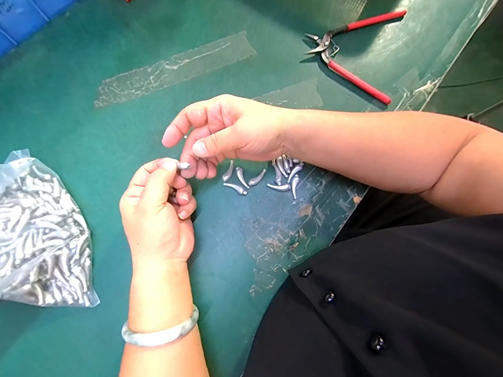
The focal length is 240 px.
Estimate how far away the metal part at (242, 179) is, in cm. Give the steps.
Opposite edges: (237, 166), (247, 188)
Physical size parallel to the image plane ≈ 3.0 cm
Size in pixels = √((247 - 237)² + (188 - 166)²) = 24 px
Distance from the camera = focal length · physical size / size in pixels = 240 · 3.0 / 24 = 30.0 cm
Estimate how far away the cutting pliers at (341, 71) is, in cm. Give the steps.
Opposite edges: (305, 53), (406, 10)
Physical size parallel to the image plane ≈ 16.3 cm
Size in pixels = √((406 - 305)² + (53 - 10)²) = 110 px
Distance from the camera = focal length · physical size / size in pixels = 240 · 16.3 / 110 = 35.6 cm
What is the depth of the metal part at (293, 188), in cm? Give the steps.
Opposite edges: (297, 174), (293, 199)
Physical size parallel to the image plane ≈ 3.2 cm
Size in pixels = √((297 - 293)² + (199 - 174)²) = 25 px
Distance from the camera = focal length · physical size / size in pixels = 240 · 3.2 / 25 = 30.7 cm
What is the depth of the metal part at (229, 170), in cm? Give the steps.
Opposite edges: (233, 160), (222, 181)
Physical size parallel to the image plane ≈ 2.9 cm
Size in pixels = √((233 - 222)² + (181 - 160)²) = 24 px
Distance from the camera = focal length · physical size / size in pixels = 240 · 2.9 / 24 = 29.0 cm
